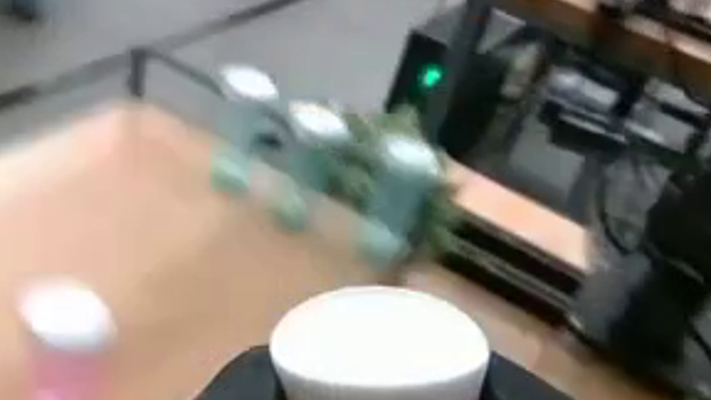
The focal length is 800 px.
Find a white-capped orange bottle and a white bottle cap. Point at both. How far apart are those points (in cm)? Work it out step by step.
White-capped orange bottle: pixel (376, 349), depth ≈ 9.3 cm
White bottle cap: pixel (65, 312), depth ≈ 24.9 cm
Difference in the image plane ≈ 8.5 cm
Depth difference = 24.9 − 9.3 = 15.6 cm
Straight-line distance = √(difference in the image plane² + depth difference²) = √(8.5² + 15.6²) = 17.8 cm
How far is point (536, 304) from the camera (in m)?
0.665
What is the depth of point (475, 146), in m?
2.300
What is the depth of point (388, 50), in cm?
320.7
